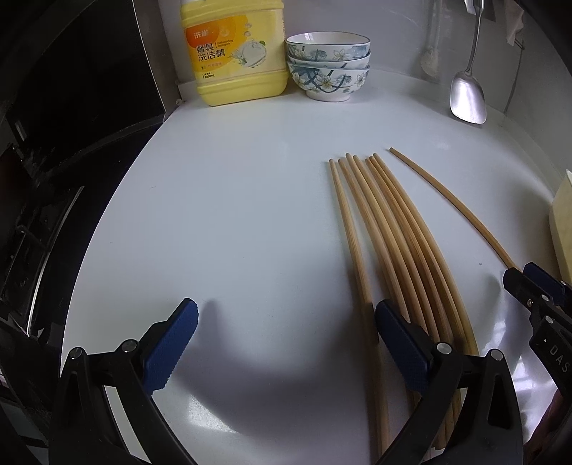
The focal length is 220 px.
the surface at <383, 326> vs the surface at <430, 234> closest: the surface at <383, 326>
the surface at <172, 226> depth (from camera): 15.7 centimetres
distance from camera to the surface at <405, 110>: 25.8 centimetres
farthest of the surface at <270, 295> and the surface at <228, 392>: the surface at <270, 295>
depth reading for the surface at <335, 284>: 12.5 centimetres
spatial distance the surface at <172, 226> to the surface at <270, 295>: 9.7 centimetres
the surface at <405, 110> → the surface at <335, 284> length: 30.4 centimetres
